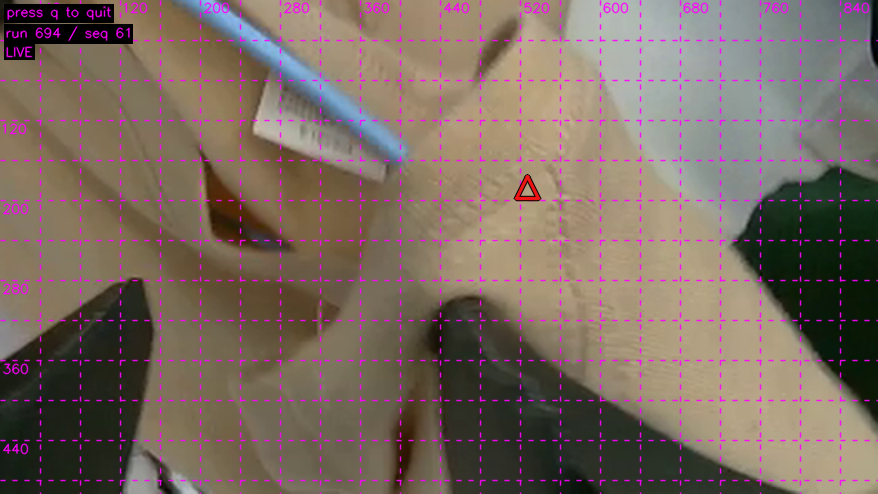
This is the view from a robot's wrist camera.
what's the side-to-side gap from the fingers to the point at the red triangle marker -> 3.5 cm to the right
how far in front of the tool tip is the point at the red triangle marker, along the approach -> roughly 0.7 cm
